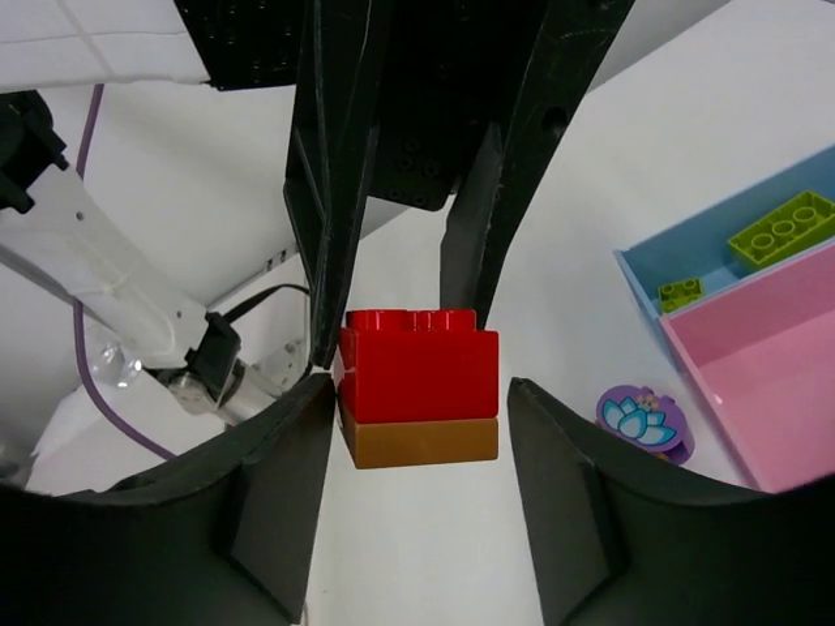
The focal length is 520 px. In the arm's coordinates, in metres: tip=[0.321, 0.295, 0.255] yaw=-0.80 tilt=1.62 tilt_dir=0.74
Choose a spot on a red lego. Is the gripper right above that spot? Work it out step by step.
Red lego: pixel (419, 365)
Where the gripper would land: (417, 393)
Gap right in the image ~ 0.020 m
Gap up in the image ~ -0.021 m (measured parallel to the ground, though from here the point appears above the landing spot)
Image right, in the arm's axes = (cos(yaw), sin(yaw)) = (cos(-0.80), sin(-0.80)) = (0.697, -0.717)
Image up, in the arm's axes = (-sin(yaw), cos(yaw)) = (0.717, 0.697)
Move = gap right * image right + gap up * image up = 0.020 * (0.697, -0.717) + (-0.021) * (0.717, 0.697) = (-0.001, -0.029) m
Goal = tip + move = (0.321, 0.295) + (-0.001, -0.029) = (0.320, 0.266) m
Distance to move = sqrt((-0.001)**2 + (-0.029)**2) = 0.029 m
Lined up (within 0.02 m)? 0.029 >= 0.02, so no
